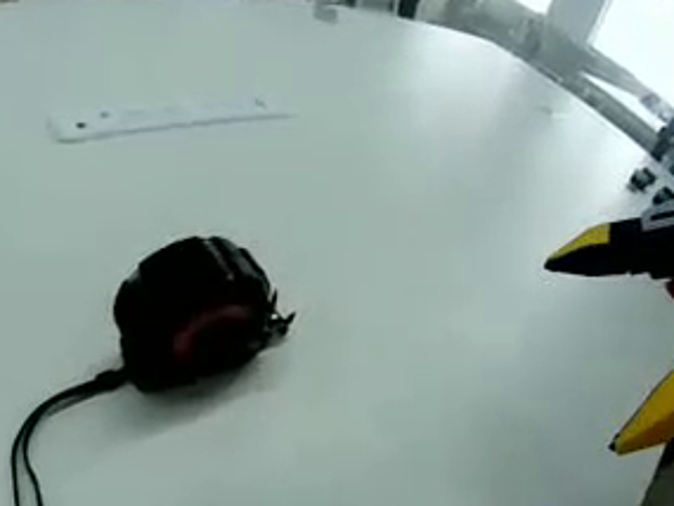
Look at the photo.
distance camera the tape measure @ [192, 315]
Roughly 0.239 m.

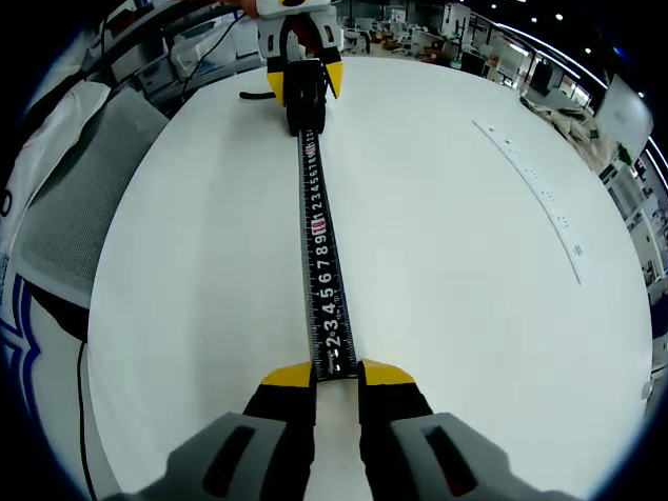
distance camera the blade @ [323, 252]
Roughly 0.149 m.

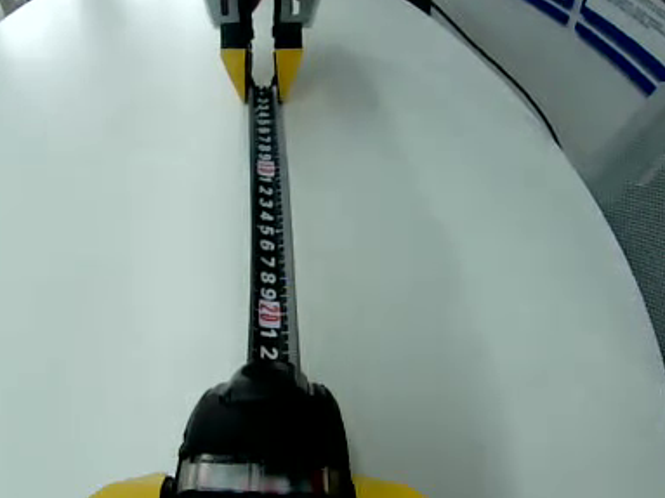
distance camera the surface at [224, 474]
Roughly 0.065 m.

